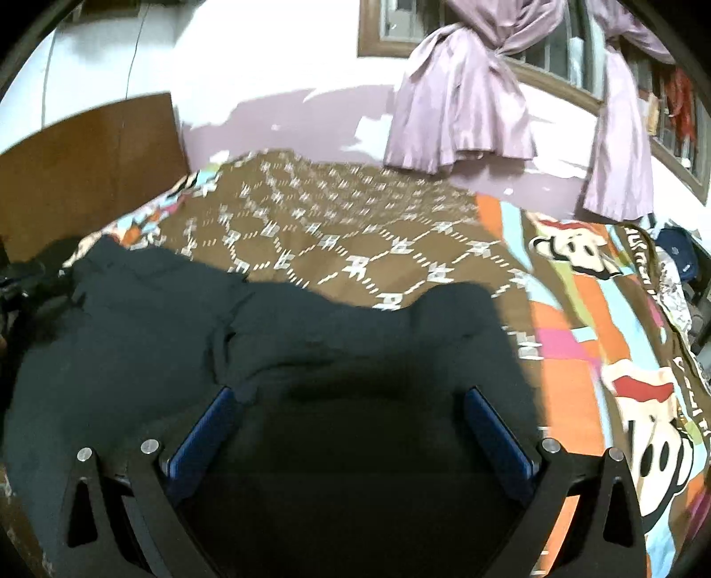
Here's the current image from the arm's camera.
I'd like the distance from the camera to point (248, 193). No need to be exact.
60 centimetres

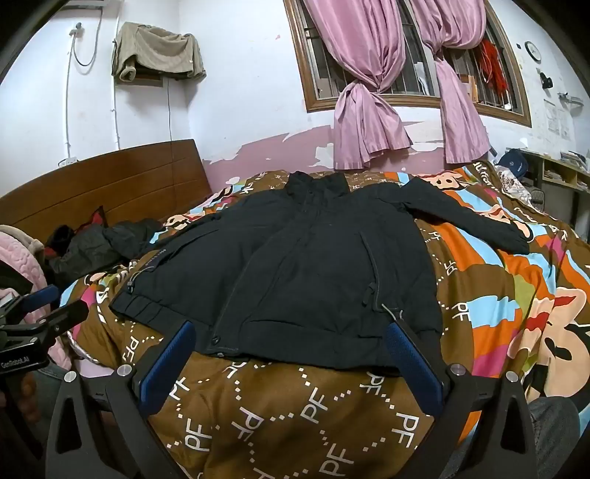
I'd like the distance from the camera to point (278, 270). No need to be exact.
37 centimetres

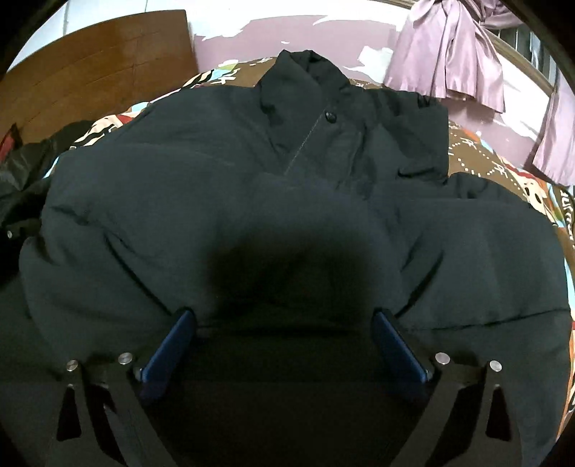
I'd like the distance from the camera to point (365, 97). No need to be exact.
20 centimetres

